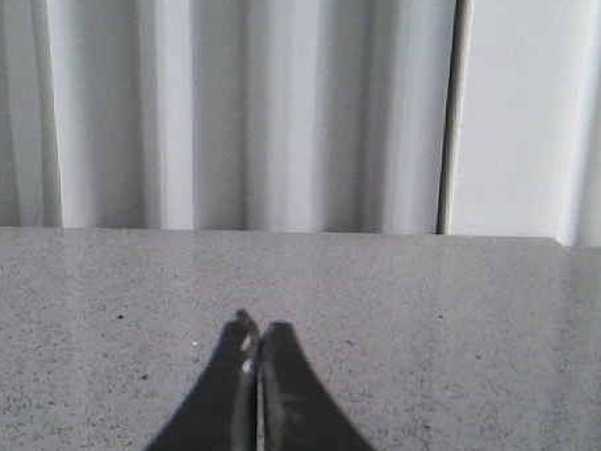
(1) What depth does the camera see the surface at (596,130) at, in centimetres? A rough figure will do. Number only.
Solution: 65
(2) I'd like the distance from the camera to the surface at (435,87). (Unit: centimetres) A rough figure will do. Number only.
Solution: 66
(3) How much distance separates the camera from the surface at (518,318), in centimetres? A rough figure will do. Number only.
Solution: 52
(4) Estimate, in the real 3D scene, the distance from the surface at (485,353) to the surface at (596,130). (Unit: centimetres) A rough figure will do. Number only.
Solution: 31
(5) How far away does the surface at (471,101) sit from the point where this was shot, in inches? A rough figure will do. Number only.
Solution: 26
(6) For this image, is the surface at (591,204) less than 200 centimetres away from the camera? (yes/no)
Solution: Yes.
